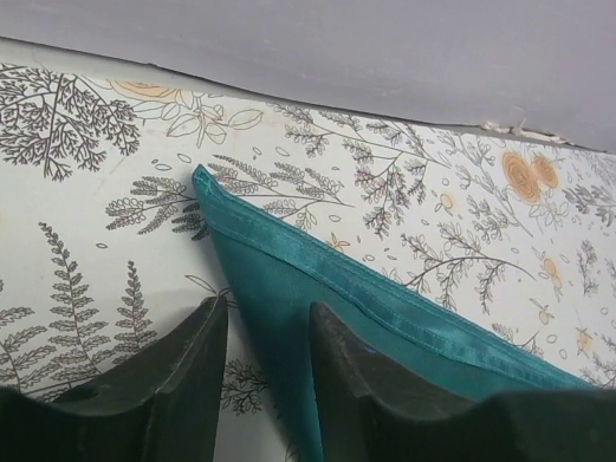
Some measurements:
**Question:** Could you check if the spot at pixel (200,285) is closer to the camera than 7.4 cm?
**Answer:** No.

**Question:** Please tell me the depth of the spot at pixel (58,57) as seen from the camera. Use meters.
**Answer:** 0.163 m.

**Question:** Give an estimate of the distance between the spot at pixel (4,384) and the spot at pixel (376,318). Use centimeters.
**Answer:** 12.9 cm.

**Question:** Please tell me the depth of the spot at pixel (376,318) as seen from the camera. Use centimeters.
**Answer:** 18.5 cm.

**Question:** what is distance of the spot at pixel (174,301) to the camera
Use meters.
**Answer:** 0.148 m.

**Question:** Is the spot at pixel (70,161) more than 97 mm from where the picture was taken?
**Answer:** Yes.

